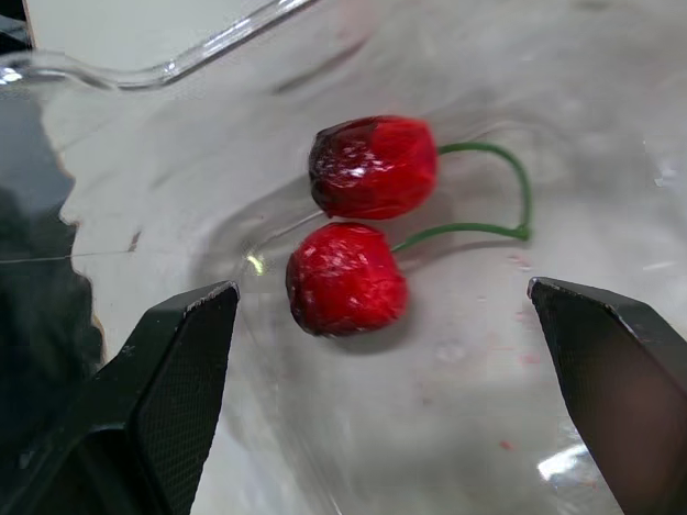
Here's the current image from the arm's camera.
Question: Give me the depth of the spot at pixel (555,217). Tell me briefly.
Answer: Roughly 0.112 m.

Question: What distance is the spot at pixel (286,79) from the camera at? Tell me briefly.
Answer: About 0.119 m.

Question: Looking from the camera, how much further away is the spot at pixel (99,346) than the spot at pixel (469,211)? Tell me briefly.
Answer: 0.025 m behind.

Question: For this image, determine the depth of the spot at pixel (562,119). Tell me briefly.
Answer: Depth: 0.110 m.

